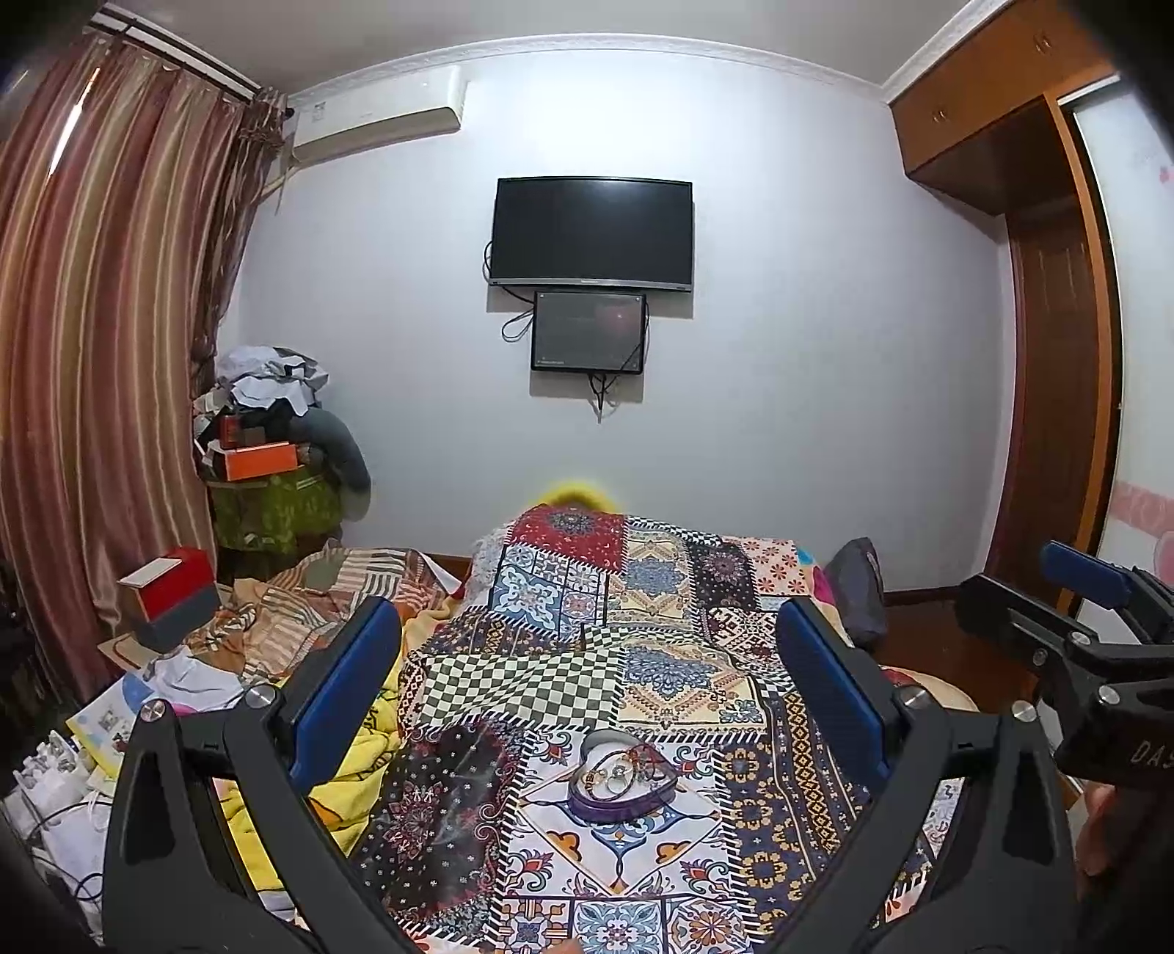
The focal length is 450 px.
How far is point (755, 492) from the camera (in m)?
1.692
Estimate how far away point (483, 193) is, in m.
1.499
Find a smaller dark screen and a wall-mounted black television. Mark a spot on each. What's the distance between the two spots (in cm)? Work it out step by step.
Smaller dark screen: pixel (588, 330), depth ≈ 152.8 cm
Wall-mounted black television: pixel (591, 233), depth ≈ 145.4 cm
Difference in the image plane ≈ 35.7 cm
Depth difference = 152.8 - 145.4 = 7.4 cm
Straight-line distance = √(difference in the image plane² + depth difference²) = √(35.7² + 7.4²) = 36.5 cm
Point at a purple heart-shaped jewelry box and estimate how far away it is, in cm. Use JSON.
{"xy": [622, 772], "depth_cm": 35.3}
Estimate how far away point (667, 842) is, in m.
0.290
